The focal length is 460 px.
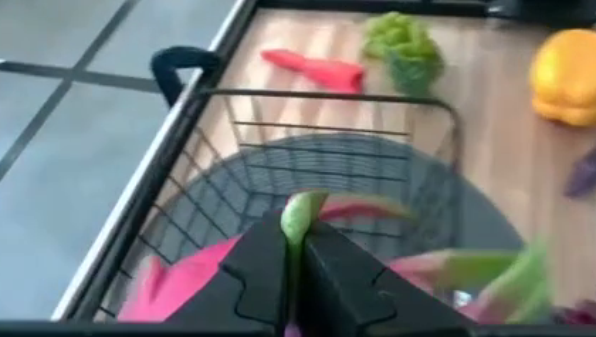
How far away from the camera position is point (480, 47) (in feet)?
1.783

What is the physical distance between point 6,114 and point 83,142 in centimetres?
54.2

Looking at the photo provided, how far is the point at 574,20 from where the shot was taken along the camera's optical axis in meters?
0.531

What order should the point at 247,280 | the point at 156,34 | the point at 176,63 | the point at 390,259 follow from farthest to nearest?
the point at 156,34
the point at 176,63
the point at 390,259
the point at 247,280

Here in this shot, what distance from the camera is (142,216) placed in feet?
1.546

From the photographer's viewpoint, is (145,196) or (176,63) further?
(176,63)

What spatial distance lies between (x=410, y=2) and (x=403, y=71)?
6.00 inches

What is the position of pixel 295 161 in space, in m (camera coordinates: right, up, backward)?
(-0.003, 0.008, -0.486)

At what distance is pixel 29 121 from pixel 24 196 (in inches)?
17.66

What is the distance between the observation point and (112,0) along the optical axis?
2.487 metres

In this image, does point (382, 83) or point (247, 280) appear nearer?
point (247, 280)

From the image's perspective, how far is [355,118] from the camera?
510 millimetres

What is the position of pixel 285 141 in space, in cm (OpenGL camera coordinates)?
(-1.4, 3.0, -50.3)

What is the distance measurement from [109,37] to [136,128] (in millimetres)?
728

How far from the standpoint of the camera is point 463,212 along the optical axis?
42.8 cm

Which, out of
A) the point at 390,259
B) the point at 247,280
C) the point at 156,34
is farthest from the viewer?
the point at 156,34

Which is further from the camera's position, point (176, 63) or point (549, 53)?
point (176, 63)

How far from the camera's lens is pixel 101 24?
2357 millimetres

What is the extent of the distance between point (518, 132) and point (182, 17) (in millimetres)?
2114

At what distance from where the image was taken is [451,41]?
55.6 centimetres

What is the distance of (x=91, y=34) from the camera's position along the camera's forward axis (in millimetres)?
2321

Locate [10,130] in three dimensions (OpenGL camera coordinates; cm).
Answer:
(-131.4, 17.4, -197.3)

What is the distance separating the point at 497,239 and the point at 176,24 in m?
2.153
